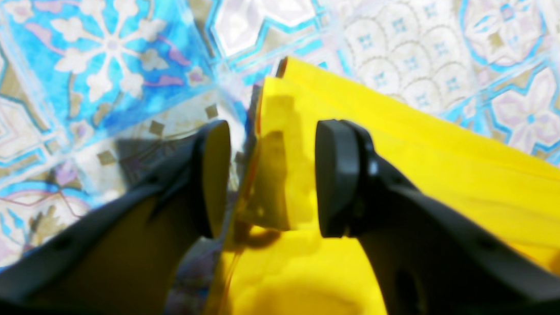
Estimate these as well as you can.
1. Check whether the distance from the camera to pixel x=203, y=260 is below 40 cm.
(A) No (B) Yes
B
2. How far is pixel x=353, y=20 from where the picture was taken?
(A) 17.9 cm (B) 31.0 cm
A
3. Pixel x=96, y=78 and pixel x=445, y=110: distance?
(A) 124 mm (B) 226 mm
B
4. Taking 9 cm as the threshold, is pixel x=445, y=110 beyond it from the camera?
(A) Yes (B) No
A
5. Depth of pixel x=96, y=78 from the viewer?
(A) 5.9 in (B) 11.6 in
A
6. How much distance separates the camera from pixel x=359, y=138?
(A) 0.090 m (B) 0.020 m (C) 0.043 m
A
